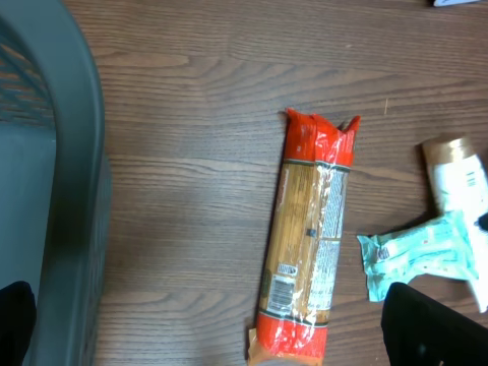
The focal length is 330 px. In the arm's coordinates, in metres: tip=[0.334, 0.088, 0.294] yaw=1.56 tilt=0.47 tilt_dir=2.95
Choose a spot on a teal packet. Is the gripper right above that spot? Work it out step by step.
Teal packet: at (427, 249)
Going straight down, the gripper lands at: (178, 213)
Offset right in the picture ≈ 0.290 m
Offset up in the picture ≈ -0.039 m
Picture right, in the arm's axes = (cos(yaw), sin(yaw)) = (cos(1.56), sin(1.56)) = (0.011, 1.000)
Picture up, in the arm's axes = (-sin(yaw), cos(yaw)) = (-1.000, 0.011)
Move = offset right * picture right + offset up * picture up = 0.290 * (0.011, 1.000) + (-0.039) * (-1.000, 0.011) = (0.042, 0.290) m
Target = tip + move = (0.334, 0.088) + (0.042, 0.290) = (0.376, 0.378) m
Length of the move = sqrt(0.042^2 + 0.290^2) = 0.293 m
Lined up (within 0.02 m)? 0.293 >= 0.02, so no
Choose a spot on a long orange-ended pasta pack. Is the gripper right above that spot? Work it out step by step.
Long orange-ended pasta pack: at (289, 334)
Going straight down, the gripper lands at: (178, 213)
Offset right in the picture ≈ 0.127 m
Offset up in the picture ≈ -0.138 m
Picture right, in the arm's axes = (cos(yaw), sin(yaw)) = (cos(1.56), sin(1.56)) = (0.011, 1.000)
Picture up, in the arm's axes = (-sin(yaw), cos(yaw)) = (-1.000, 0.011)
Move = offset right * picture right + offset up * picture up = 0.127 * (0.011, 1.000) + (-0.138) * (-1.000, 0.011) = (0.139, 0.125) m
Target = tip + move = (0.334, 0.088) + (0.139, 0.125) = (0.473, 0.213) m
Length of the move = sqrt(0.139^2 + 0.125^2) = 0.187 m
Lined up (within 0.02 m)? 0.187 >= 0.02, so no
